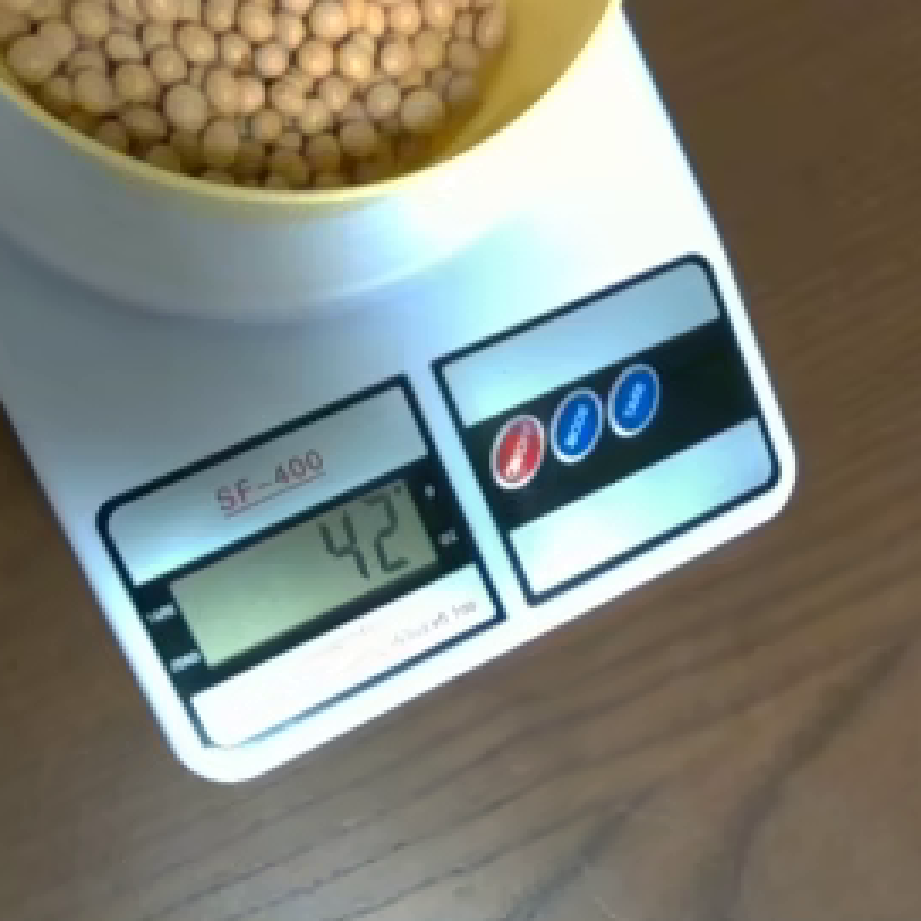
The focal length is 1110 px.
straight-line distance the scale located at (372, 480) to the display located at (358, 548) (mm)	14
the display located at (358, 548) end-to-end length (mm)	51
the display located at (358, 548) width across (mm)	18
